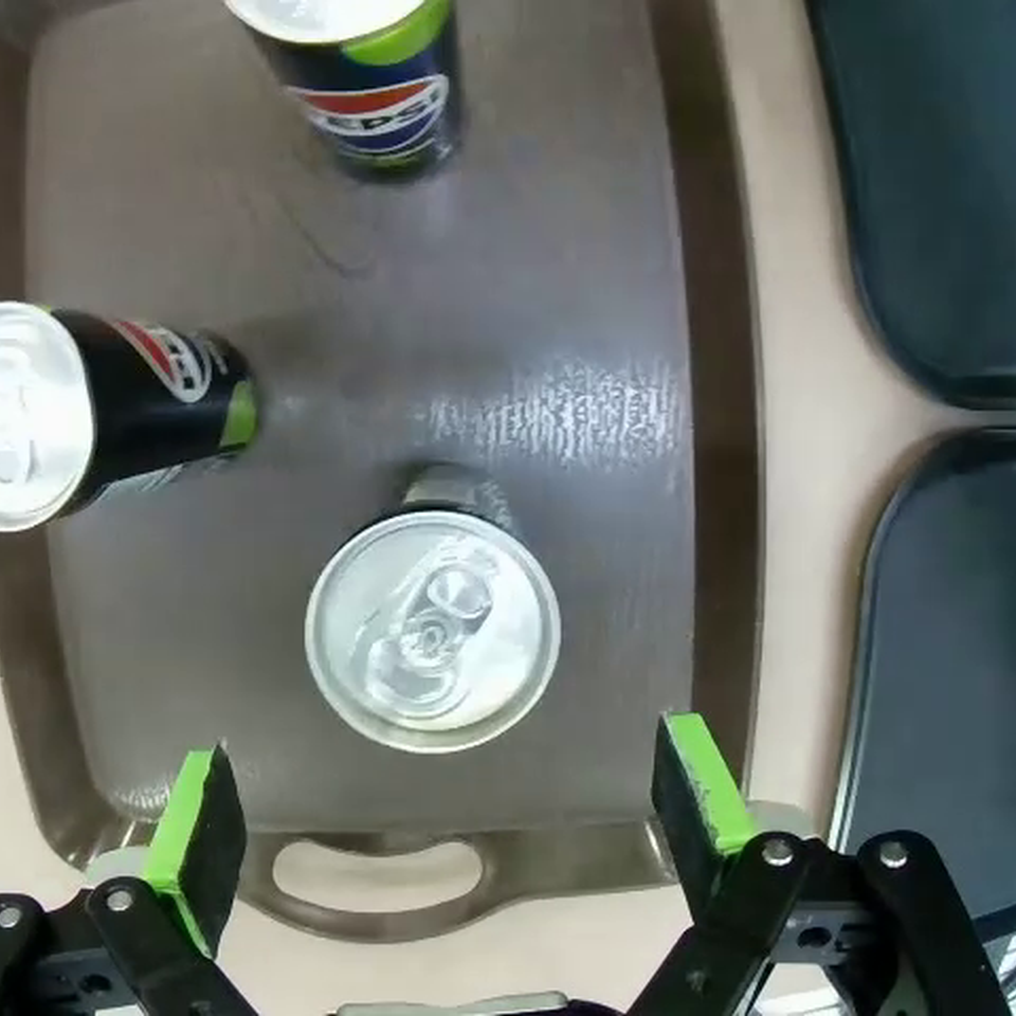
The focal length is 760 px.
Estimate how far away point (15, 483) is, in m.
0.16
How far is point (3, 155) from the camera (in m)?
0.25
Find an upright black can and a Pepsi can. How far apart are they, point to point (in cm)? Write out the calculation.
Upright black can: at (432, 627), depth: about 15.2 cm
Pepsi can: at (367, 73), depth: about 15.1 cm
Difference across the image: about 12.5 cm
Depth difference = 15.2 - 15.1 = 0.1 cm
Distance = sqrt(difference across the image^2 + depth difference^2) = sqrt(12.5^2 + 0.1^2) = 12.5 cm
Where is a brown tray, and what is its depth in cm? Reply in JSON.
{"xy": [619, 341], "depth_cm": 25.3}
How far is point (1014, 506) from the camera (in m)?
0.25
